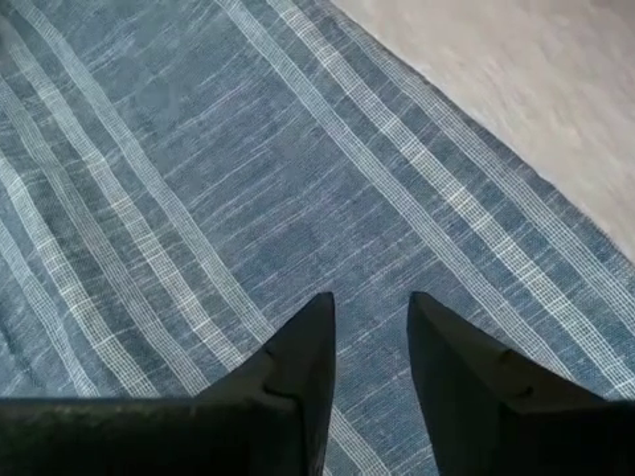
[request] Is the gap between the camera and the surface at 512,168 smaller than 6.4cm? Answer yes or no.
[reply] no
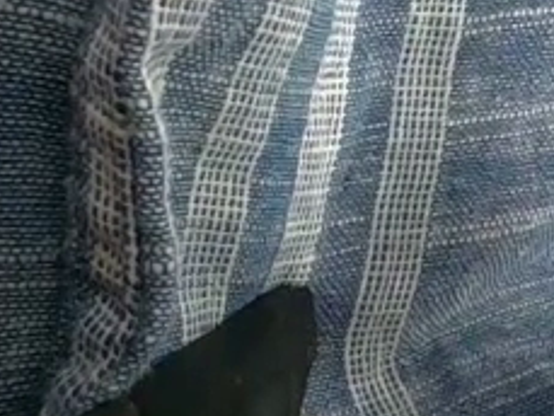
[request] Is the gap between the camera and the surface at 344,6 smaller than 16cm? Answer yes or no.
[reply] yes
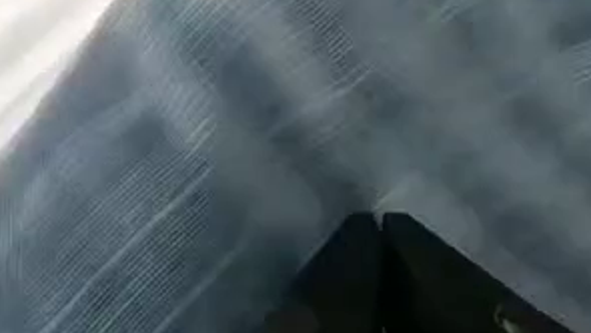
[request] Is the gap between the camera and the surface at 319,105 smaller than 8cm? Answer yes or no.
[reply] no
